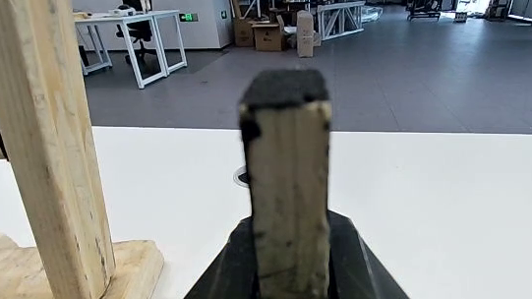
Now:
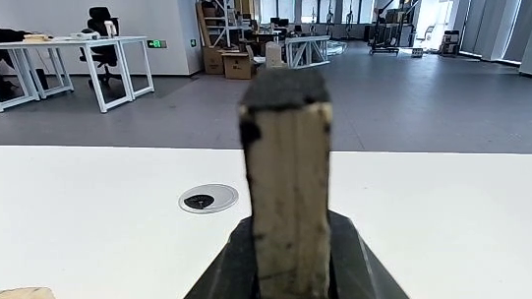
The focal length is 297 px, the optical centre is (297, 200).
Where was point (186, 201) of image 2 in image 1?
[240, 177]
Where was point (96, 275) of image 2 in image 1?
[174, 239]
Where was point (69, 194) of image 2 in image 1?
[140, 170]
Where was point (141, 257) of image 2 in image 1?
[207, 225]
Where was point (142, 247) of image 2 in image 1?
[207, 217]
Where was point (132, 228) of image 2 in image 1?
[197, 201]
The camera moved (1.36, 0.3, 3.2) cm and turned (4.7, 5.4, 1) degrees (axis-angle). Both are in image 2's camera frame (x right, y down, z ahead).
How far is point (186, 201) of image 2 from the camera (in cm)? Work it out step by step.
Same point in image 1: (240, 177)
Lens distortion: small
Corrected for the turn = (240, 177) rotated by (-4.7, -5.4, -1) degrees = (210, 202)
Parallax in x = 210 - 186 = 24 px
Pixels from centre = 210 - 297 = -87 px
Depth = (focal length · move right - pixels from centre · move ahead) / parallax = (297 · 1.36 - (-87) · 3.2) / 24 = (403.92 - (-278.4)) / 24 = 682.32 / 24 = 28.4 cm
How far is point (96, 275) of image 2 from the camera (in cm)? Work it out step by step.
Same point in image 1: (174, 239)
Lens distortion: small
Corrected for the turn = (174, 239) rotated by (-4.7, -5.4, -1) degrees = (139, 269)
Parallax in x = 139 - 96 = 43 px
Pixels from centre = 139 - 297 = -158 px
Depth = (focal length · move right - pixels from centre · move ahead) / parallax = (297 · 1.36 - (-158) · 3.2) / 43 = (403.92 - (-505.6)) / 43 = 909.52 / 43 = 21.2 cm
